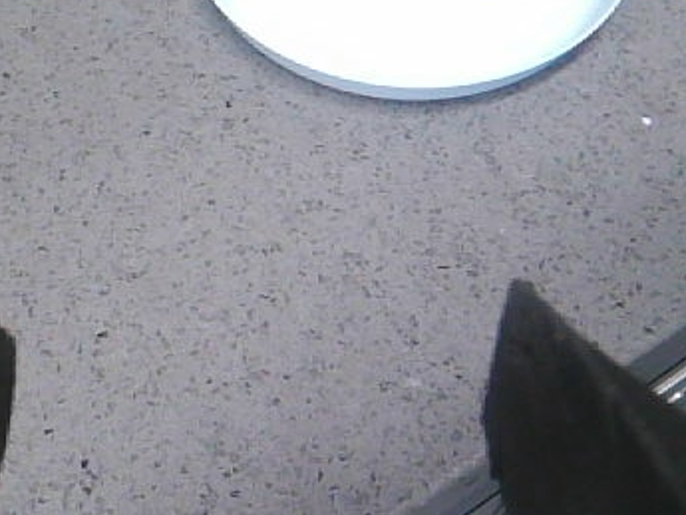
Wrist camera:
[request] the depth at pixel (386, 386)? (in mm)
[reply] Approx. 317 mm
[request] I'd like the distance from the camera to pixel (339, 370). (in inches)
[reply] Approx. 12.5 in
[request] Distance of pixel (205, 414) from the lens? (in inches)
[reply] Approx. 12.2 in
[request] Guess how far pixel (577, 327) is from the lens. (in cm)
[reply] Approx. 33.1 cm
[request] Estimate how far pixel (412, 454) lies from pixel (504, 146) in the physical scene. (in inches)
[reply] Approx. 4.7 in
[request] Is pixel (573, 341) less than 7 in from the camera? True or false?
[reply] True
